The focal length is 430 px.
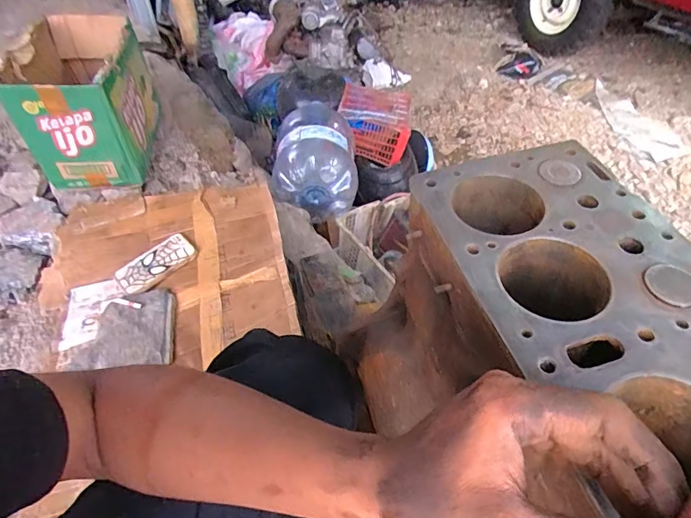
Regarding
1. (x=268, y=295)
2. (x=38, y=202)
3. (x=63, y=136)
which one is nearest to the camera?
(x=268, y=295)

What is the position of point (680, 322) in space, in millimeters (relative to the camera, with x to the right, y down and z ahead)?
(225, 43, 278)

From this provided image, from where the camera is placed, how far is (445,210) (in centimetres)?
36.3

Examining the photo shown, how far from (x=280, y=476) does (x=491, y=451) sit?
0.392ft

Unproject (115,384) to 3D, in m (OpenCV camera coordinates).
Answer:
(-0.166, 0.091, 0.324)

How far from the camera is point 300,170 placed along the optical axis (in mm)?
1107

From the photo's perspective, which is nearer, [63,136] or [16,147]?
[63,136]

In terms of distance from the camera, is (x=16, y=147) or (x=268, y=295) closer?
(x=268, y=295)

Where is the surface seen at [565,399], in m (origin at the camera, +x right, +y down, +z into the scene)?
(0.095, 0.061, 0.182)

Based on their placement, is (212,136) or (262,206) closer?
(262,206)

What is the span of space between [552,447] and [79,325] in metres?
0.861

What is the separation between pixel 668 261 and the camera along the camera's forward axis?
310 mm

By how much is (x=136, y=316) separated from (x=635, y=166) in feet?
7.316

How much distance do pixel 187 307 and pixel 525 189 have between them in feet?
2.185

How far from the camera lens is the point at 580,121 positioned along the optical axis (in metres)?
2.304

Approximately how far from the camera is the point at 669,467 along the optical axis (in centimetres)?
16.4

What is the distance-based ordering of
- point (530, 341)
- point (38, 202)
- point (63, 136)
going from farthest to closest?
point (38, 202)
point (63, 136)
point (530, 341)

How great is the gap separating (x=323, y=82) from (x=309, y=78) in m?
0.051

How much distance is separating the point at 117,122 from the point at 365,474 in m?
0.929

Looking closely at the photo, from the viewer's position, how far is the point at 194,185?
1134 mm

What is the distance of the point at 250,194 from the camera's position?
1020 millimetres

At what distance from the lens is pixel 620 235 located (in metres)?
0.333

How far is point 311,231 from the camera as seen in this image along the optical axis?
108.7 cm
